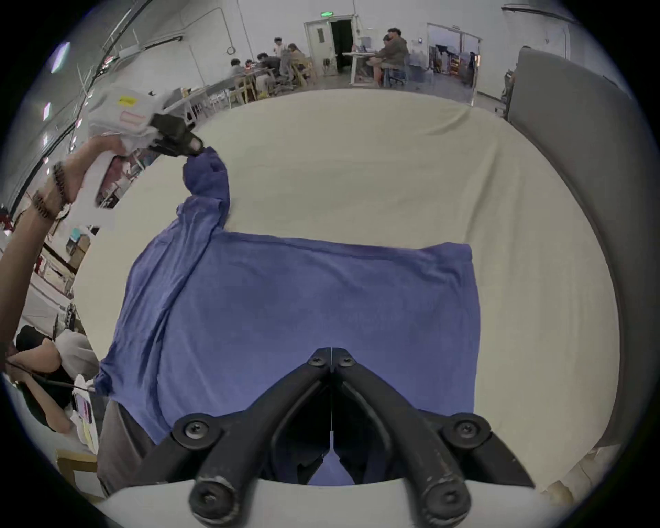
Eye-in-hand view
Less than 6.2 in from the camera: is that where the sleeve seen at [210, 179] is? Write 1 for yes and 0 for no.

0

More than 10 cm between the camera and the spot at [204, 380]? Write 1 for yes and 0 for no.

1

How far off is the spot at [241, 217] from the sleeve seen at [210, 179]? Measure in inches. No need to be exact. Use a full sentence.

The direct distance between the sleeve seen at [210, 179] and the spot at [241, 217] works out to 4 in.

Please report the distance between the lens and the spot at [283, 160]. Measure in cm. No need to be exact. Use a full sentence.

The estimated depth of the spot at [283, 160] from the camera is 39 cm.

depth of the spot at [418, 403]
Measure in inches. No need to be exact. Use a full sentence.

In camera coordinates, the spot at [418, 403] has a depth of 6 in.

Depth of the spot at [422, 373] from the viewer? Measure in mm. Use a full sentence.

The spot at [422, 373] appears at a camera distance of 159 mm.

